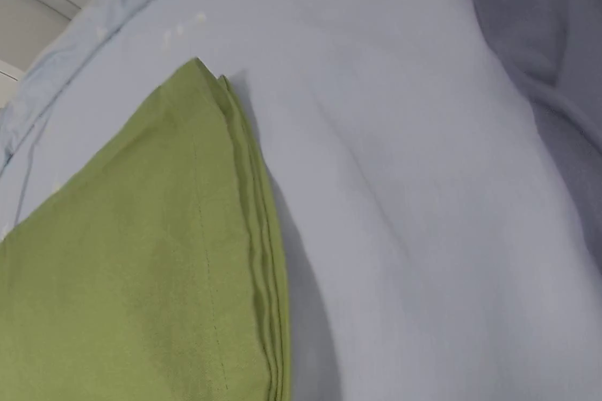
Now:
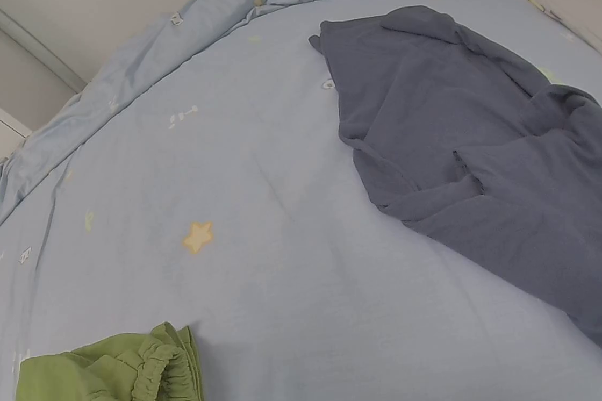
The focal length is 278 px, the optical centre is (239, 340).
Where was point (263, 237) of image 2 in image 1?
[327, 289]
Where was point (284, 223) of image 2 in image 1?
[382, 262]
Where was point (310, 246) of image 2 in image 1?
[442, 348]
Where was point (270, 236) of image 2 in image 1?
[344, 292]
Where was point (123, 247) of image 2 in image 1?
hidden
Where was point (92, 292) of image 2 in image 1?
hidden
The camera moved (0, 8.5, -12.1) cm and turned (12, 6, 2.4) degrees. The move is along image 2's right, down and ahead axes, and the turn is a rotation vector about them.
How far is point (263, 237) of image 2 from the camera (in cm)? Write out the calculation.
Same point in image 1: (327, 289)
Lens distortion: small
Corrected for the turn = (327, 289) rotated by (-12, -6, -2.4) degrees = (294, 346)
Shift in y = 346 - 237 = 109 px
Pixels from centre = 346 - 340 = 6 px
Depth = (focal length * move down - pixels from centre * move ahead) / shift = (278 * 8.5 - 6 * (-12.1)) / 109 = (2363 - (-72.6)) / 109 = 2435.6 / 109 = 22.3 cm
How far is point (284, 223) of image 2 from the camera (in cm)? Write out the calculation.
Same point in image 1: (382, 262)
Lens distortion: too large to triangulate
Depth by eye ≈ 21.1 cm
